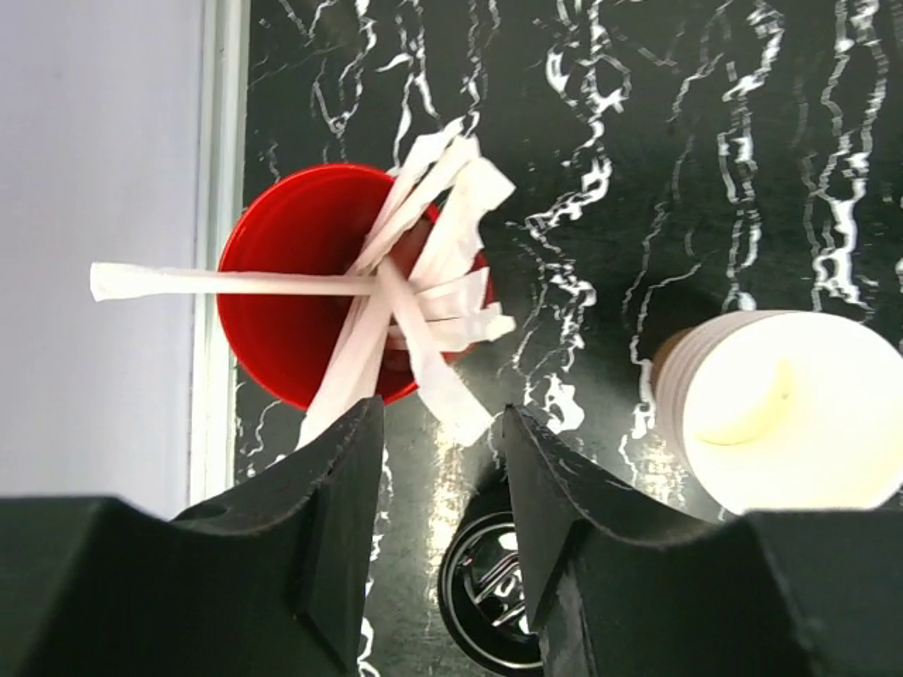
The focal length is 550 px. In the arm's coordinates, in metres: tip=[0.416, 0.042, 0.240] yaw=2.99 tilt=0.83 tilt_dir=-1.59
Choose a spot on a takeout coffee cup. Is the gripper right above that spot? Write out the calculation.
Takeout coffee cup: pixel (779, 402)
Going straight down, the gripper lands at: (458, 401)
Offset right in the picture ~ 0.148 m
Offset up in the picture ~ -0.014 m
Picture right, in the arm's axes = (cos(yaw), sin(yaw)) = (cos(2.99), sin(2.99)) = (-0.989, 0.151)
Picture up, in the arm's axes = (-sin(yaw), cos(yaw)) = (-0.151, -0.989)
Move = offset right * picture right + offset up * picture up = 0.148 * (-0.989, 0.151) + (-0.014) * (-0.151, -0.989) = (-0.144, 0.036) m
Goal = tip + move = (0.416, 0.042) + (-0.144, 0.036) = (0.272, 0.078) m
Distance to move = sqrt((-0.144)**2 + 0.036**2) = 0.148 m
Lined up (within 0.02 m)? 0.148 >= 0.02, so no
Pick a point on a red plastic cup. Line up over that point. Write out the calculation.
Red plastic cup: pixel (308, 224)
Going straight down, the gripper lands at: (458, 401)
Offset right in the picture ~ -0.091 m
Offset up in the picture ~ 0.074 m
Picture right, in the arm's axes = (cos(yaw), sin(yaw)) = (cos(2.99), sin(2.99)) = (-0.989, 0.151)
Picture up, in the arm's axes = (-sin(yaw), cos(yaw)) = (-0.151, -0.989)
Move = offset right * picture right + offset up * picture up = -0.091 * (-0.989, 0.151) + 0.074 * (-0.151, -0.989) = (0.079, -0.087) m
Goal = tip + move = (0.416, 0.042) + (0.079, -0.087) = (0.495, -0.045) m
Distance to move = sqrt(0.079**2 + (-0.087)**2) = 0.118 m
Lined up already (within 0.02 m)? 0.118 >= 0.02, so no
